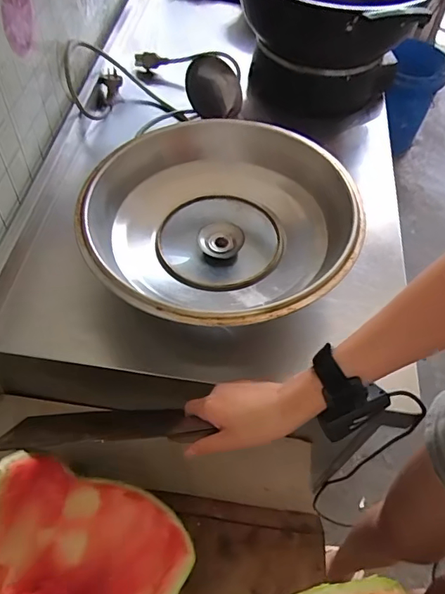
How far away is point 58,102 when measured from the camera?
75.4 cm

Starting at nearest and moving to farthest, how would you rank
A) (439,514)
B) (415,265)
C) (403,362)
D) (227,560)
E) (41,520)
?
(403,362), (41,520), (227,560), (439,514), (415,265)

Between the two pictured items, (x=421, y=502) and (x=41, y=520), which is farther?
(x=421, y=502)

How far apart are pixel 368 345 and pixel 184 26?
3.494ft

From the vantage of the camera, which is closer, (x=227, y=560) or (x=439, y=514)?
(x=227, y=560)

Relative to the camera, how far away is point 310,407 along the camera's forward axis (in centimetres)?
42.4

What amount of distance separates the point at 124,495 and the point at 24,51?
580 millimetres

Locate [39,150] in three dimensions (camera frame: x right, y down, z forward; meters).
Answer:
(-0.275, -0.220, 0.697)

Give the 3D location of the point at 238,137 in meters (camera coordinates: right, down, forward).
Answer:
(0.023, -0.232, 0.687)

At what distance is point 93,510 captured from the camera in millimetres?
504

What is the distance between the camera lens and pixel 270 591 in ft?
1.67

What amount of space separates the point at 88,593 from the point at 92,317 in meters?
0.32

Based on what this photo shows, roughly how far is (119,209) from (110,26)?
0.52 meters

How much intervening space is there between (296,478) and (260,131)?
0.48 meters

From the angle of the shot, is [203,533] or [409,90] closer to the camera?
[203,533]

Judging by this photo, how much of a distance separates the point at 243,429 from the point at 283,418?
0.136 ft

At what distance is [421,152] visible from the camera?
214.2 centimetres

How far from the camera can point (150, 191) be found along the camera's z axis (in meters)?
0.67

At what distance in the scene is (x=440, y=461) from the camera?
53.2 cm

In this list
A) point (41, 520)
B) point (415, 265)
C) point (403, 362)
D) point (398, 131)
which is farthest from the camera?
point (398, 131)

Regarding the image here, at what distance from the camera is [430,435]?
54.5 centimetres

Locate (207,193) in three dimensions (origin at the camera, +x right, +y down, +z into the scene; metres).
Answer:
(-0.023, -0.152, 0.690)

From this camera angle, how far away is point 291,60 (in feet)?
2.71
